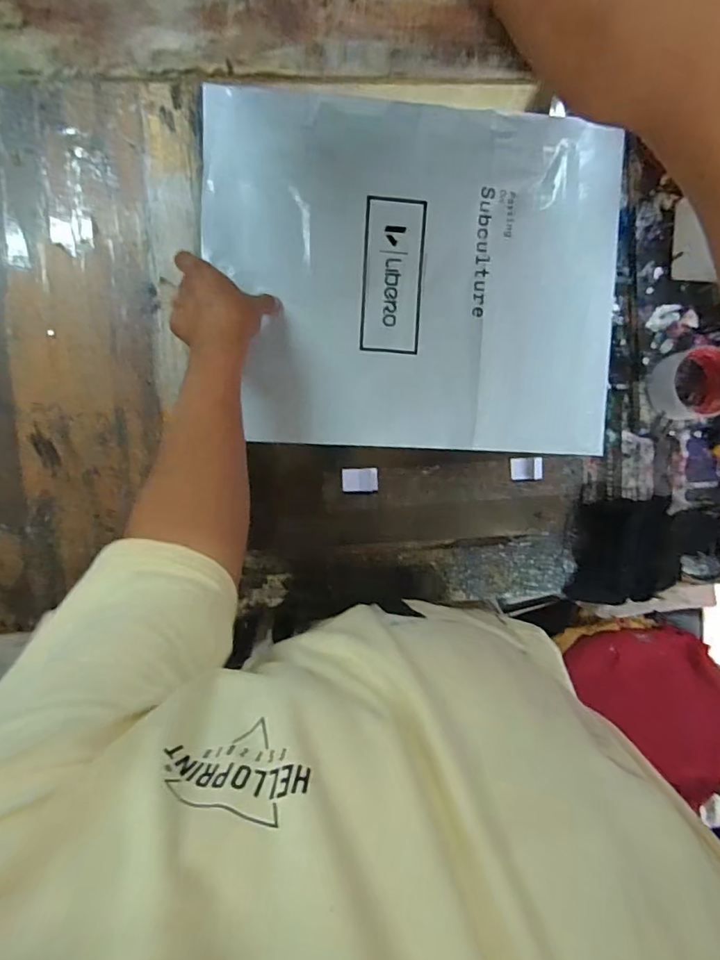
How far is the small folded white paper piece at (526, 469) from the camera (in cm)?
63.3
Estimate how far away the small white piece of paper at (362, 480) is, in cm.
61.6
